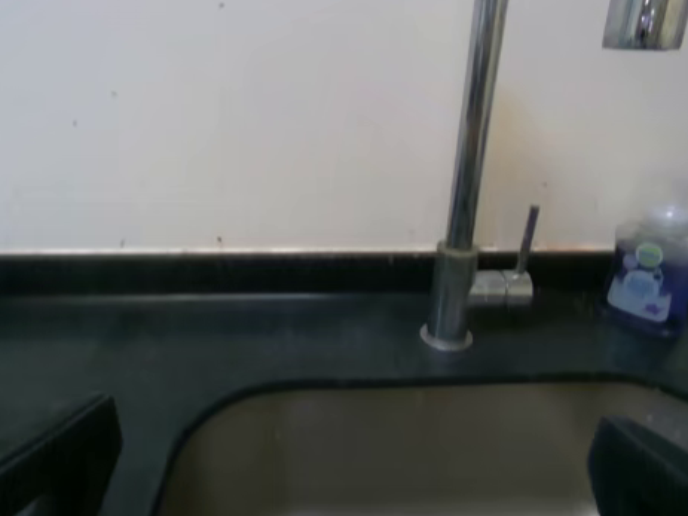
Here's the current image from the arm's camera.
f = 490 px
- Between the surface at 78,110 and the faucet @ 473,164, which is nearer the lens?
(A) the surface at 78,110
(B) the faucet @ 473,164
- (B)
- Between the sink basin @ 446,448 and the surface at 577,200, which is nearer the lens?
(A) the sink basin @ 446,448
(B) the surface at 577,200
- (A)
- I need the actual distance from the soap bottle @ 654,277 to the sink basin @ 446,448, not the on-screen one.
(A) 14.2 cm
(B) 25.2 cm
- (B)
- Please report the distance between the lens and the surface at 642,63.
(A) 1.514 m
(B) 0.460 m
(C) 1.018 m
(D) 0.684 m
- (B)
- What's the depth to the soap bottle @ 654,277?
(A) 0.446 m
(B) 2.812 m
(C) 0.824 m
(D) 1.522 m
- (A)
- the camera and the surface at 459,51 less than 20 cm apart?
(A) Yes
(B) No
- (B)
